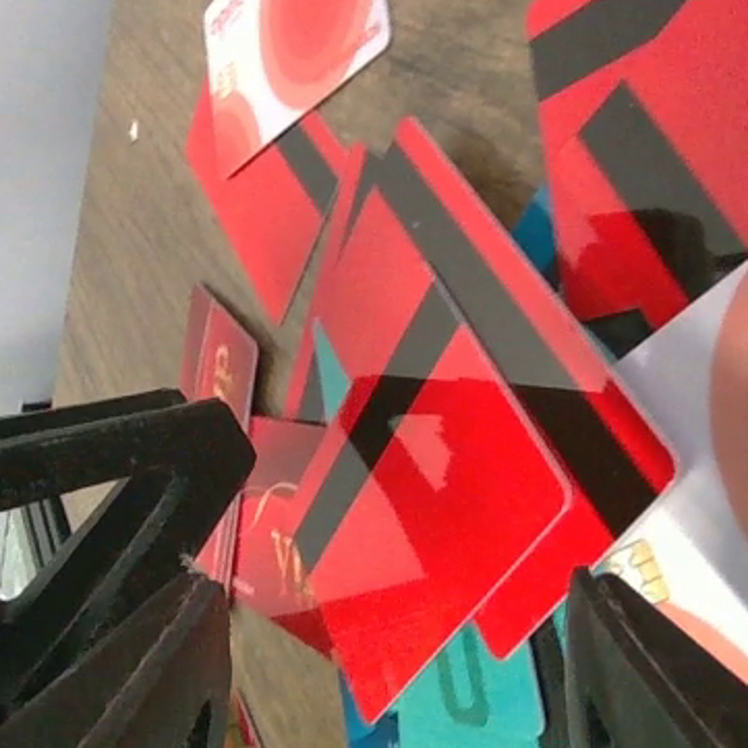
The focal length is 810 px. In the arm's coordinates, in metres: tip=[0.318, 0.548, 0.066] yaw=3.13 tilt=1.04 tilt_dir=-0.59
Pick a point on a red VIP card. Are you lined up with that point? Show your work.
Red VIP card: pixel (270, 572)
Where the gripper would land, going straight down: (602, 576)
Offset right in the picture ≈ -0.119 m
Offset up in the picture ≈ -0.025 m
Picture right, in the arm's axes = (cos(yaw), sin(yaw)) = (cos(3.13), sin(3.13)) = (-1.000, 0.012)
Picture up, in the arm's axes = (-sin(yaw), cos(yaw)) = (-0.012, -1.000)
Move = offset right × picture right + offset up × picture up = -0.119 × (-1.000, 0.012) + (-0.025) × (-0.012, -1.000) = (0.119, 0.024) m
Goal = tip + move = (0.318, 0.548) + (0.119, 0.024) = (0.437, 0.572) m
Distance to move = √(0.119² + 0.024²) = 0.121 m
Lined up (within 0.02 m)? 0.121 ≥ 0.02, so no
